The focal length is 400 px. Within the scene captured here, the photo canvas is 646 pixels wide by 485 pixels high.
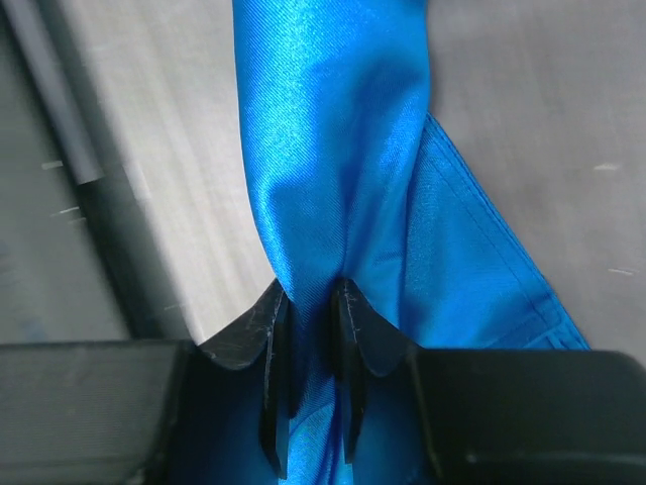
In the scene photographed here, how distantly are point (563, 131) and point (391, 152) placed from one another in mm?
55

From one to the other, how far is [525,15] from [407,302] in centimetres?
9.8

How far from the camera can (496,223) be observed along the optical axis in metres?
0.133

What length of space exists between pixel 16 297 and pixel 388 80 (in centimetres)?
22.3

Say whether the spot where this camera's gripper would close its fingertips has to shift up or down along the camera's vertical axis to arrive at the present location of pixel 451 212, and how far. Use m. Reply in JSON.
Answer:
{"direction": "up", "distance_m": 0.028}

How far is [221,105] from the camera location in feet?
0.512

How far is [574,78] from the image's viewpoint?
0.393 feet

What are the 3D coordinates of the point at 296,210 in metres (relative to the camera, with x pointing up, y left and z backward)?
(0.009, 0.008, -0.111)

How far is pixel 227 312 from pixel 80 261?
8.4 centimetres

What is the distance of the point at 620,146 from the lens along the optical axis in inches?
4.73

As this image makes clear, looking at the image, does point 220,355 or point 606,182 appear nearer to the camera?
point 220,355

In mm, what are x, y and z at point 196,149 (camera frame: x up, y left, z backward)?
(39, 53, -163)

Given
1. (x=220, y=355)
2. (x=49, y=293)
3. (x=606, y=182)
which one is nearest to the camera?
(x=220, y=355)

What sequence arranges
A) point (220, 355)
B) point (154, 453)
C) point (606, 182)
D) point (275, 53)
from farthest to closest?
1. point (606, 182)
2. point (275, 53)
3. point (220, 355)
4. point (154, 453)

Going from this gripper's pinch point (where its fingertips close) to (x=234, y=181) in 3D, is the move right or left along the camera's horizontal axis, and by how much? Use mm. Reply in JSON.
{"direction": "left", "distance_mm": 34}

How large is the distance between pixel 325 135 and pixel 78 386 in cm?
8.9

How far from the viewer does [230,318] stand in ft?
0.584

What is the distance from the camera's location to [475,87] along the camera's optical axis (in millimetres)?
128

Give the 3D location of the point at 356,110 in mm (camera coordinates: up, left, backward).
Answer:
(38, -9, -114)

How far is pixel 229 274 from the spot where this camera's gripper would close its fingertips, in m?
0.045

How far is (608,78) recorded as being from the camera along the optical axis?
4.62 inches

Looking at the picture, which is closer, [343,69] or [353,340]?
[353,340]

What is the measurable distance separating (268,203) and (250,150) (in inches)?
0.61

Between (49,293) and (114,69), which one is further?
(49,293)

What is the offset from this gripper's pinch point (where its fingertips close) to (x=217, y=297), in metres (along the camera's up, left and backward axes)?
(-0.007, 0.045, -0.028)

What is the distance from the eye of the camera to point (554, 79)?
121 mm

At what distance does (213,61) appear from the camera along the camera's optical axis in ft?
0.501
